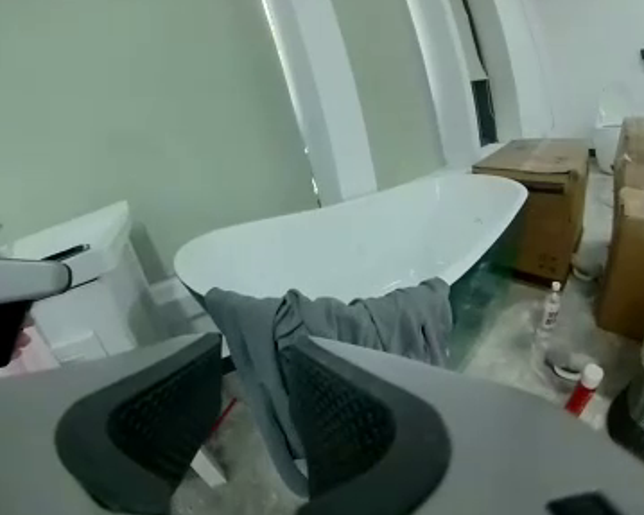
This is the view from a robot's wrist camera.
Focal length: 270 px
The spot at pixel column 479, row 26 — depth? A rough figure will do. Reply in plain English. Depth: 162 centimetres.
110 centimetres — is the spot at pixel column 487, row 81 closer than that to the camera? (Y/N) N
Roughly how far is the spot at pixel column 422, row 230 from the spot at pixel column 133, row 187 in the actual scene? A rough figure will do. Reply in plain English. roughly 125 centimetres
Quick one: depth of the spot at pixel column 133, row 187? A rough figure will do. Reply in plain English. Roughly 83 centimetres.
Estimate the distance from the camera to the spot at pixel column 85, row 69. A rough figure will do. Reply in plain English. Estimated at 59 centimetres.
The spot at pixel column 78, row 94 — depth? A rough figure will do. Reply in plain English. 61 centimetres.
